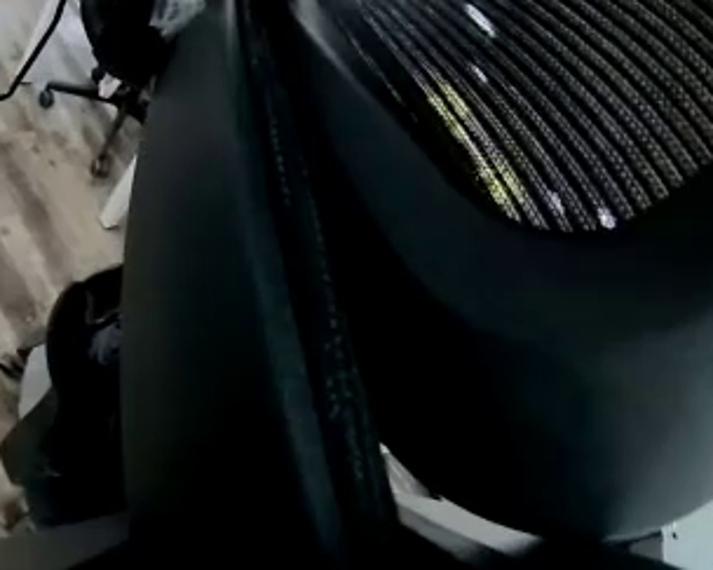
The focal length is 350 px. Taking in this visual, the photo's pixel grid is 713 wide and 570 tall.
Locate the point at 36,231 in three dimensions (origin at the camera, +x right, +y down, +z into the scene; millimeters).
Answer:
(-1006, -201, 857)

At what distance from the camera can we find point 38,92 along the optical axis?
3.303 ft

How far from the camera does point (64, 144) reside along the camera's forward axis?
1054 millimetres

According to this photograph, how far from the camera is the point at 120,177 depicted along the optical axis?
123.6 cm

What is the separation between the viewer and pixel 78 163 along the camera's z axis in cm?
108.2

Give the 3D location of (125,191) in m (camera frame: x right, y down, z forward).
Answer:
(-0.746, -0.328, 1.004)

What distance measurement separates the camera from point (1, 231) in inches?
29.70

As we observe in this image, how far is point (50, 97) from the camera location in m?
1.022

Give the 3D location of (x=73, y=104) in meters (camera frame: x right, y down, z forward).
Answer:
(-1.163, -0.814, 1.150)

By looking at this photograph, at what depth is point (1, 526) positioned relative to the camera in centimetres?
46.1

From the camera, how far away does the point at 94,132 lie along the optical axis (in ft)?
3.926

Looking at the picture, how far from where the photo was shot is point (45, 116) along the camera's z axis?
101.4cm
